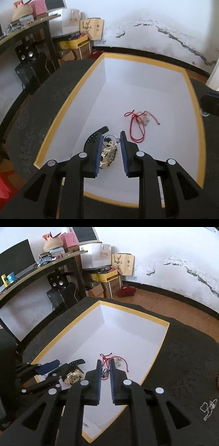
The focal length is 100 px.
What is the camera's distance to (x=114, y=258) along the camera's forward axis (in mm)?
1198

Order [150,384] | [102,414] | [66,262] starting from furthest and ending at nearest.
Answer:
[66,262] → [150,384] → [102,414]

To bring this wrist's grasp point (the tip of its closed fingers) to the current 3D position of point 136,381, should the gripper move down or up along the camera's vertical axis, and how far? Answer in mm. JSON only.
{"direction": "down", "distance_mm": 85}

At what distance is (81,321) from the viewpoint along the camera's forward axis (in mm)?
317

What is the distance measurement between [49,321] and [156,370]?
4.691 ft

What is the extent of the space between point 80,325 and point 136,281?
1.507 metres

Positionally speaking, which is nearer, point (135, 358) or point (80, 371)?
point (80, 371)

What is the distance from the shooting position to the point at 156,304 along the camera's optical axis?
47.20 inches

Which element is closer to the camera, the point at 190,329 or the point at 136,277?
the point at 190,329

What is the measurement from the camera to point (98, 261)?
3.409ft

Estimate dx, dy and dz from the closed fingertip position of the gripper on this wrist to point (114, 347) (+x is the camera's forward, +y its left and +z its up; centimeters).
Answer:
(20.9, -1.9, 0.2)

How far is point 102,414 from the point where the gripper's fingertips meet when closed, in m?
0.180

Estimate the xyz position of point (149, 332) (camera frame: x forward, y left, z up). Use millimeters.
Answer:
(293, -121, 12)

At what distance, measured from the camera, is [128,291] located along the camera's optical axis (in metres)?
1.360

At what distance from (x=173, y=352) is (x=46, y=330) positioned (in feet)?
1.851

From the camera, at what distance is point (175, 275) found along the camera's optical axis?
989 millimetres

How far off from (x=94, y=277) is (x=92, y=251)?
1.330 feet

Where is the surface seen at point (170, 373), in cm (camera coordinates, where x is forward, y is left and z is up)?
(25.0, -18.2, -10.9)

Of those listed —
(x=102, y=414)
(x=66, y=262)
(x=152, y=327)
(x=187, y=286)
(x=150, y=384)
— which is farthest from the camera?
(x=187, y=286)

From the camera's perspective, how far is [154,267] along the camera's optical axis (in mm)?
1093

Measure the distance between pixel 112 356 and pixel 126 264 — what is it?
139.9cm

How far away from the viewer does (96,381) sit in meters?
0.082

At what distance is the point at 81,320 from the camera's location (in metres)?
0.314

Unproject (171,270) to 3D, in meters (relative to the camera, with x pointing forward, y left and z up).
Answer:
(0.975, -0.834, 0.875)

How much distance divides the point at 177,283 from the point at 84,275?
1278 mm

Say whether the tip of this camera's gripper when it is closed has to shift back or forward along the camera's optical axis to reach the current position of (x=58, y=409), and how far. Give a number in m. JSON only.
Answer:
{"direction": "back", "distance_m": 0.074}

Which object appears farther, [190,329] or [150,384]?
[190,329]
